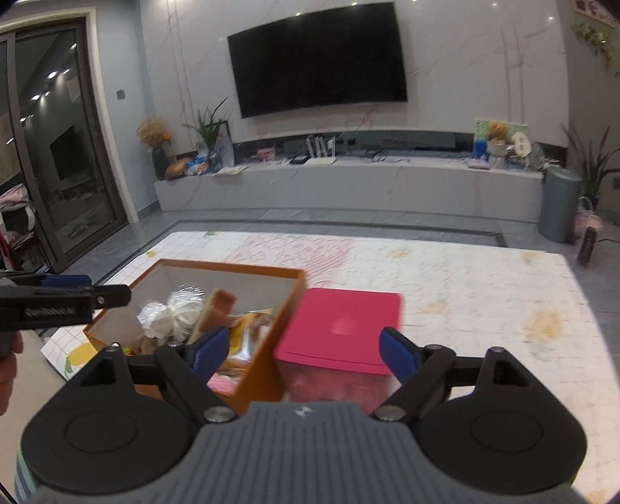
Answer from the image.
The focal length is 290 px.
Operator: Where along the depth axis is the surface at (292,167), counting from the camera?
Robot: 188.1 cm
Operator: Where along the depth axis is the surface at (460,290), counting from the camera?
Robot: 47.7 cm
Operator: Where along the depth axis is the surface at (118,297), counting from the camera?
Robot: 17.5 cm
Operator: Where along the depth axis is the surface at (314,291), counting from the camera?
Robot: 35.4 cm
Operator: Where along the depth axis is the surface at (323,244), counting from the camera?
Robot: 68.9 cm
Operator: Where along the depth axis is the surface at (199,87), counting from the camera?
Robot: 197.9 cm
